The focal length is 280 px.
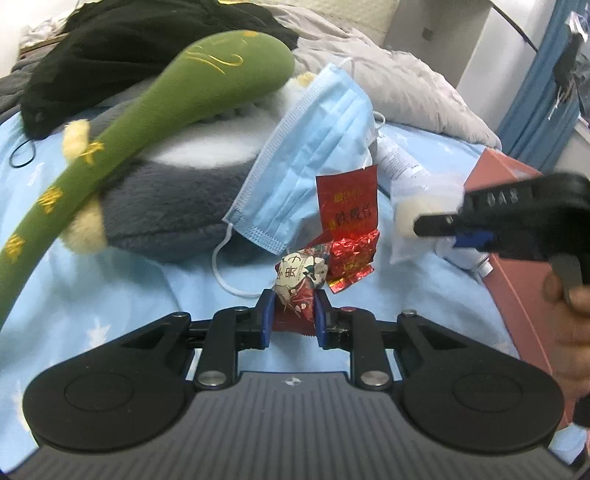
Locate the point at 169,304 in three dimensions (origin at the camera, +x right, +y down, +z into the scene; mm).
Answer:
(-89, 52, 177)

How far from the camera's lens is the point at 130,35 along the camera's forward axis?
0.837 ft

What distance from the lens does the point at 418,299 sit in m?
0.24

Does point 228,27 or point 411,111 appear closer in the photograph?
point 228,27

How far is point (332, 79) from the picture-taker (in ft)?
0.71

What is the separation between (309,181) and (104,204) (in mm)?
153

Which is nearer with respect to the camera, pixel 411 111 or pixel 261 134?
pixel 261 134

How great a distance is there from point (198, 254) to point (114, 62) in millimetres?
315

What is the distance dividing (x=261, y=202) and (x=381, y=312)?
138 mm

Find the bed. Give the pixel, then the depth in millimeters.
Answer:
[129,295], 171 millimeters

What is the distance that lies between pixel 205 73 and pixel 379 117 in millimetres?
428

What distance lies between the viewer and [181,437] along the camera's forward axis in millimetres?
39

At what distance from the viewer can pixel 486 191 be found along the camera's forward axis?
0.14 m

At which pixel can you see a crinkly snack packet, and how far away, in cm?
[301,280], 14.5 cm

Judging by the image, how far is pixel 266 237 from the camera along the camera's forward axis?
0.21 meters

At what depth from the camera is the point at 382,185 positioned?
1.128ft

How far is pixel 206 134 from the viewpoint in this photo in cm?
18.1

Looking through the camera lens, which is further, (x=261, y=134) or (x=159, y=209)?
(x=261, y=134)

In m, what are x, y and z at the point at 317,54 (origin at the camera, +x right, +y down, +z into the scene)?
(0.043, -0.334, 0.445)
